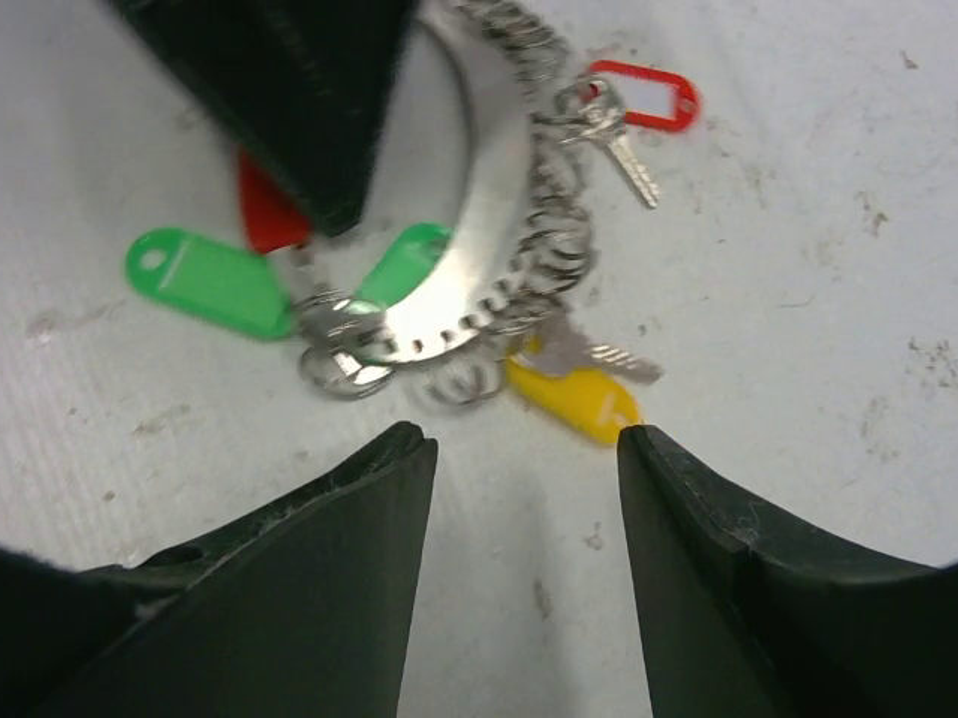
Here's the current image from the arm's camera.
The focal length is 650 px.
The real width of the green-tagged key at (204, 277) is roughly 0.8 inches.
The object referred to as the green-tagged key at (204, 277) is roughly 1.8 inches long.
